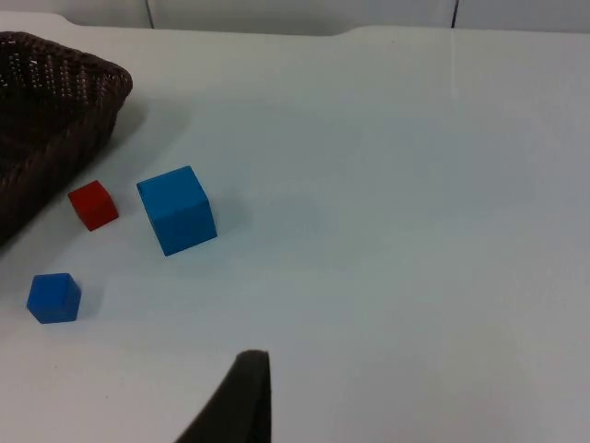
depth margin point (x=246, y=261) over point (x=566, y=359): 6.9 centimetres.
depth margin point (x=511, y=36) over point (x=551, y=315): 25.7 centimetres.
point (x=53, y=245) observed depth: 50.6 centimetres.
